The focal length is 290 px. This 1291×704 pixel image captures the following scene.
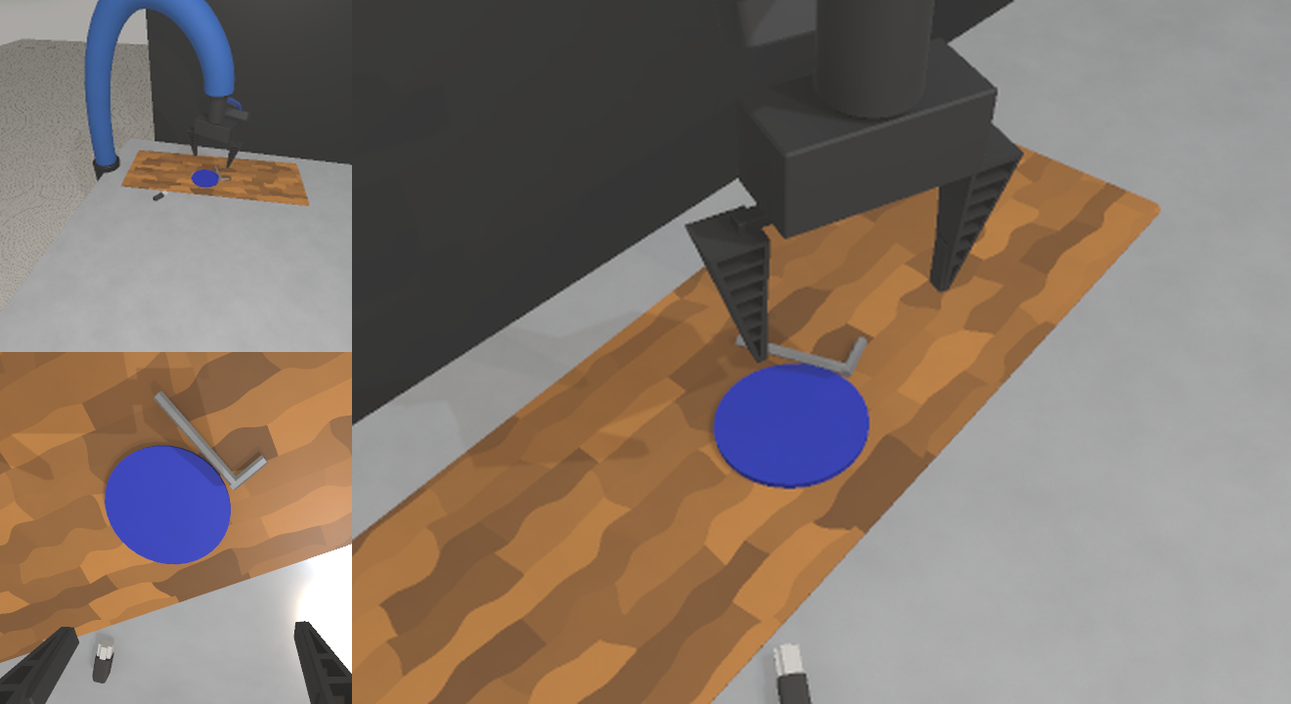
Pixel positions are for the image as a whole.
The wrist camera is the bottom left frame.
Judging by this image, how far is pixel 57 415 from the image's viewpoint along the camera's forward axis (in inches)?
7.79

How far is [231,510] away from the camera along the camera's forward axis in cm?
20.0

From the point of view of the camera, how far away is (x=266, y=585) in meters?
0.22

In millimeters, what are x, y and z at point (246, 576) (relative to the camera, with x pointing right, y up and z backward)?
(55, -38, -219)

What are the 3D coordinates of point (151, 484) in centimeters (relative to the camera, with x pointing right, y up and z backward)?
(-1.5, 2.9, -20.0)

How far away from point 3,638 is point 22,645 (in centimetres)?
1.7

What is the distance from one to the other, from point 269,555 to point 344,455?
87mm

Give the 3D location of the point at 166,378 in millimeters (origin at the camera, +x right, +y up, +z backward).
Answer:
(-4, 88, -174)

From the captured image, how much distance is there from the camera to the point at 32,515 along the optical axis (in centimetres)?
23.3

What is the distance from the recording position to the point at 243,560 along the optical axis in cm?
21.4

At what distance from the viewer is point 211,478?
18.9cm

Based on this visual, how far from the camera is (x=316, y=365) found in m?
0.15

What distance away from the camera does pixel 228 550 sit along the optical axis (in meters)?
0.21

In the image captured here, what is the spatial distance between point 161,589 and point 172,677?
10.4cm

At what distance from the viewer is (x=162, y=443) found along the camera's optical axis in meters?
0.19
